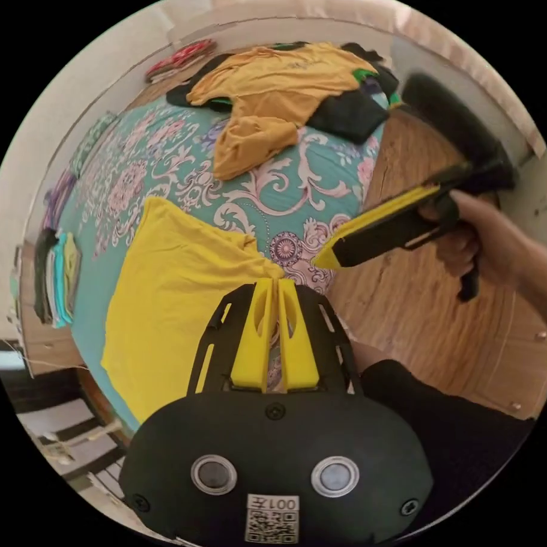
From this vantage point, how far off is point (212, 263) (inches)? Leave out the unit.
9.0
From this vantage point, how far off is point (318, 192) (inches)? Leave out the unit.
9.1
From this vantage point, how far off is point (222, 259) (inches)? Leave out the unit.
9.0
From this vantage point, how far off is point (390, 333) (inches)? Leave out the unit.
27.1
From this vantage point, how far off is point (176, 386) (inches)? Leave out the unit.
8.5
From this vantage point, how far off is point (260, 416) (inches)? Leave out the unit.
1.7
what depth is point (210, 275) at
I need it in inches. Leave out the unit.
8.9
